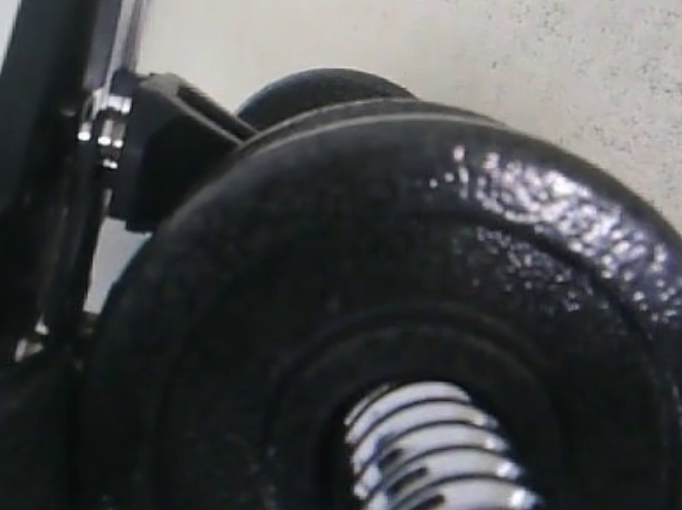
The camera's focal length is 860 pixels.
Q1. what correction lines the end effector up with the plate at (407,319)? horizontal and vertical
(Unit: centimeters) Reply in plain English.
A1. Needs 0.1 cm to the left and 1.7 cm up to point at the plate at (407,319).

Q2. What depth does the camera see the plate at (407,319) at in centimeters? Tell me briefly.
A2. Maybe 10.7 cm.

